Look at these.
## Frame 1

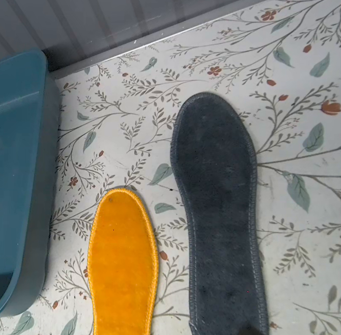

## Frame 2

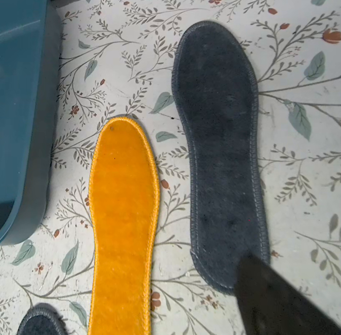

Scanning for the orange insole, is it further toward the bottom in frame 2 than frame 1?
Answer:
no
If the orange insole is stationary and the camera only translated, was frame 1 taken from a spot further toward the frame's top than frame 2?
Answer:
yes
